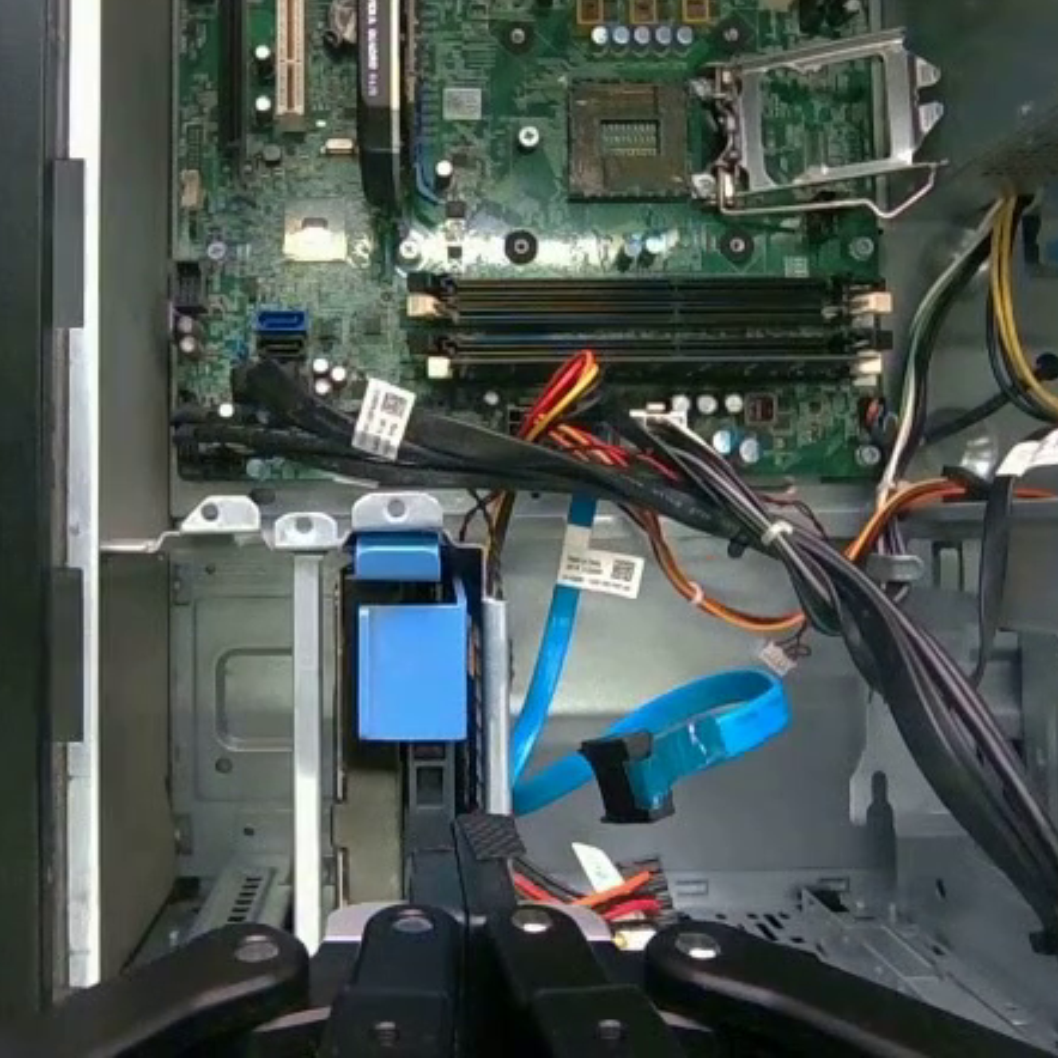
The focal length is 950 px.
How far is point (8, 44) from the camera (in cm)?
17.1
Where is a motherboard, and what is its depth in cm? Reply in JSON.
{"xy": [460, 125], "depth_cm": 32.9}
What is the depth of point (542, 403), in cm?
26.0
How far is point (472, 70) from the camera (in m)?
0.33
